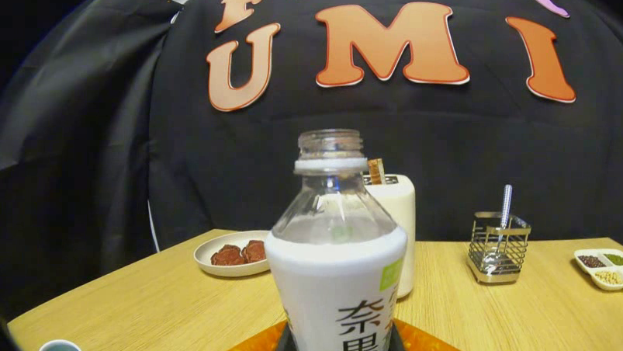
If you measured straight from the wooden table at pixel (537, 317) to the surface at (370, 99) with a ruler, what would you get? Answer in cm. 56 centimeters.
